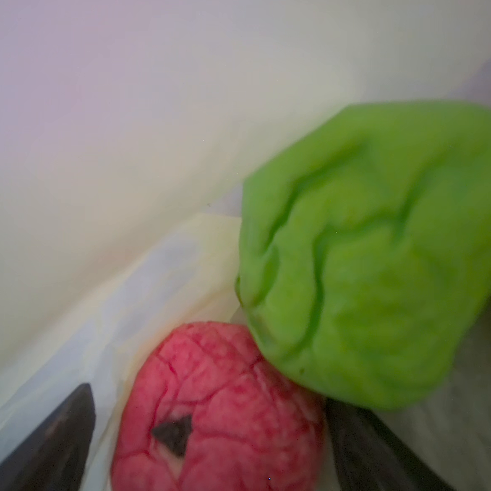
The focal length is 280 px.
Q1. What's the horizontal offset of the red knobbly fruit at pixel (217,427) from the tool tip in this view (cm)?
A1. Right: 0.3 centimetres.

